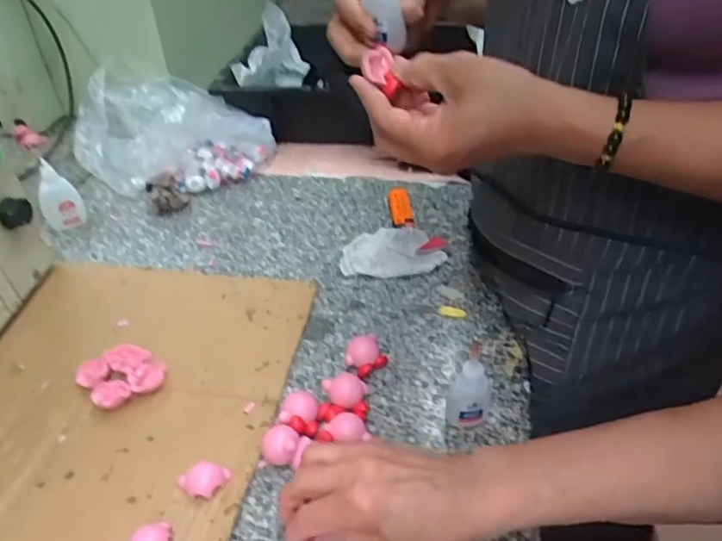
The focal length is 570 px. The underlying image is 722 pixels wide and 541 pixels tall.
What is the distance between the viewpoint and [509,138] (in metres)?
0.356

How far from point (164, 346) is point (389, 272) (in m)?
0.237

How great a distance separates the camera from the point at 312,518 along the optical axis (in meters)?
0.356

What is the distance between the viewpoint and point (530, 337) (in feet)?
1.674

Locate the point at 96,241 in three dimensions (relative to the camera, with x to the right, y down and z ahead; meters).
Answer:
(-0.321, -0.035, 0.694)

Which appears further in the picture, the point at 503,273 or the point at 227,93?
the point at 227,93

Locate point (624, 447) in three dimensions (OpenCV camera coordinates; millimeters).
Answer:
(166, 111, 361)

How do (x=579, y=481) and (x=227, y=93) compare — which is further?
(x=227, y=93)

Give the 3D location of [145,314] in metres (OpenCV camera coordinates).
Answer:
(-0.216, 0.043, 0.574)

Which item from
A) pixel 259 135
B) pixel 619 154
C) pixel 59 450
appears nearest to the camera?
pixel 619 154

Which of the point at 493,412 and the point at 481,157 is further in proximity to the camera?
the point at 493,412

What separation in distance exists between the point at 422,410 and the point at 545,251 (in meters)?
0.166

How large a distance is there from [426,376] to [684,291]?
0.216 m

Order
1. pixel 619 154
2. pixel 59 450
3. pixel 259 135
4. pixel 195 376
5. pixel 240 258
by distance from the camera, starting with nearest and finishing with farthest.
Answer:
1. pixel 619 154
2. pixel 59 450
3. pixel 195 376
4. pixel 240 258
5. pixel 259 135

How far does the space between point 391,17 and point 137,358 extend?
1.186 feet

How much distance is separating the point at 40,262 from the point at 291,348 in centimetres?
29.9

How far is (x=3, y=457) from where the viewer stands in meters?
0.447

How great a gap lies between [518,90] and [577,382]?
0.266 m

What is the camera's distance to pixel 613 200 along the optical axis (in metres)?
0.412

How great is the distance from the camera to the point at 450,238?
0.660m

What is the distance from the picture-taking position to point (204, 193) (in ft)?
2.530

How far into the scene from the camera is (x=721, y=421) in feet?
1.155

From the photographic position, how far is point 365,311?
57.4 cm
